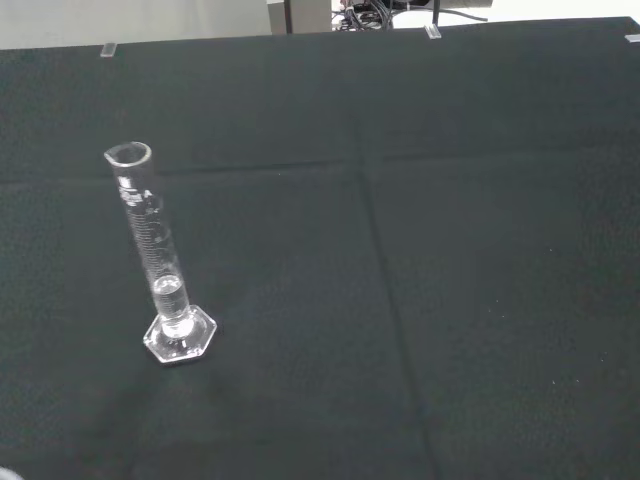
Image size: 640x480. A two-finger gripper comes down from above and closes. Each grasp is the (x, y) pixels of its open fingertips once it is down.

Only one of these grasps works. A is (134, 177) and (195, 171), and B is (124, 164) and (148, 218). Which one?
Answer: B

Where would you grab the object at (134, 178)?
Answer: [[101, 200], [175, 182]]

